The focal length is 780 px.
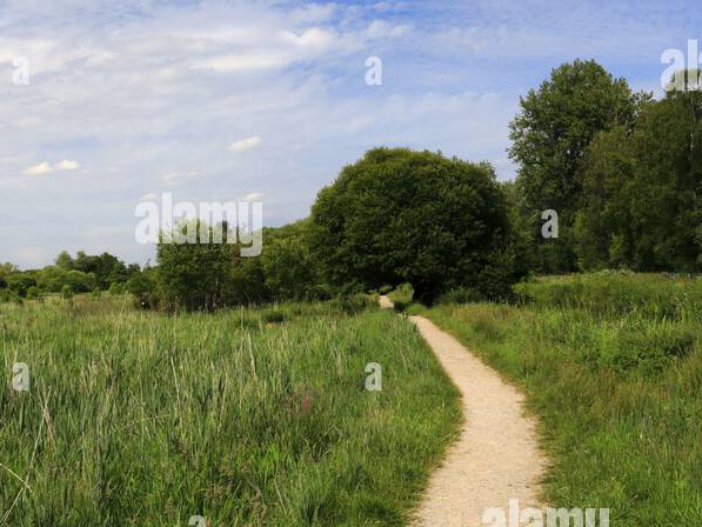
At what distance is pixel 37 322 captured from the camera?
100 feet

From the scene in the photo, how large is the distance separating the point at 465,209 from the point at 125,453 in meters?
31.7

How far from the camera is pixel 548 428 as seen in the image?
11.1 metres

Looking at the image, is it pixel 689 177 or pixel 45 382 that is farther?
pixel 689 177

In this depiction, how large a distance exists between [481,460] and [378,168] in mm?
30385

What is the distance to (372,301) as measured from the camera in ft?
133

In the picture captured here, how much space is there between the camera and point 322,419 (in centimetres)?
1017

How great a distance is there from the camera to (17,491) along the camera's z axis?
21.1ft

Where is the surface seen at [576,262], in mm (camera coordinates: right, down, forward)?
(18621, 42, 71712)

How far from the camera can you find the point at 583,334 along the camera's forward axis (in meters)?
16.4

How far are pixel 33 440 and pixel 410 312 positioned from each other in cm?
2886

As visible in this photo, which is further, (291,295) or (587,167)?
(587,167)

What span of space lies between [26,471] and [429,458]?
4.66 metres

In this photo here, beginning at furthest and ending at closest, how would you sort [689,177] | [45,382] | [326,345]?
[689,177] > [326,345] > [45,382]

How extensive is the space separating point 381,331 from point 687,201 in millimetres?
41505

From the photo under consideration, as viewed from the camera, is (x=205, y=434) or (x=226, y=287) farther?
(x=226, y=287)

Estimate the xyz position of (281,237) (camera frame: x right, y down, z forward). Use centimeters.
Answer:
(-458, -167, 5037)

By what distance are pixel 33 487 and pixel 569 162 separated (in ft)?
234

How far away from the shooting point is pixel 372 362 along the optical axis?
15.0 meters

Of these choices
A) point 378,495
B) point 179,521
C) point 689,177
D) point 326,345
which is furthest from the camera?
point 689,177

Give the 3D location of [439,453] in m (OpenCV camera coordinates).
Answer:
(1.01, 2.29, 9.72)

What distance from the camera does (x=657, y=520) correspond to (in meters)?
6.92

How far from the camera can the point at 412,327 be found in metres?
23.6
